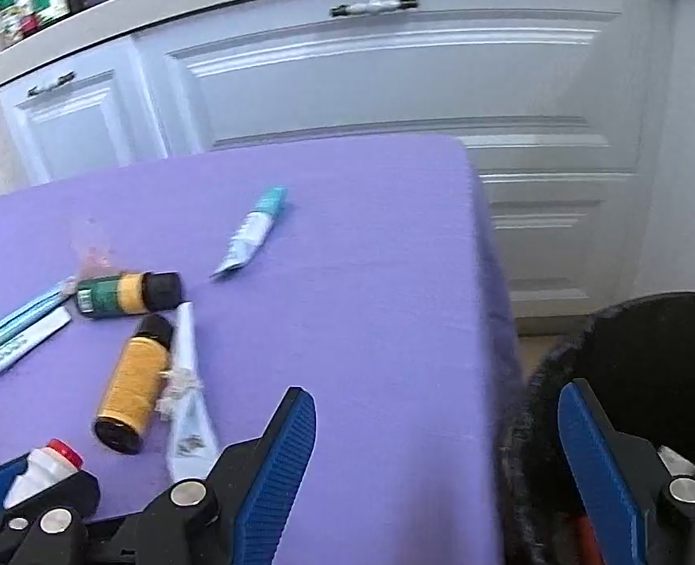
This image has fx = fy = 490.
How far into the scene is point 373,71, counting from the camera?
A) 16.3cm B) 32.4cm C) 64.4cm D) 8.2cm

C)

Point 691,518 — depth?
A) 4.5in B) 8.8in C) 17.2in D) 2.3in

D)

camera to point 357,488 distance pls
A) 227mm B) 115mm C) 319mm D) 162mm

D)

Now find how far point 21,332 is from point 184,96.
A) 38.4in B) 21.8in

B)

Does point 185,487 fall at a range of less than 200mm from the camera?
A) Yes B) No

A)

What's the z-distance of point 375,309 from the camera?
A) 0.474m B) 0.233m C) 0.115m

B)

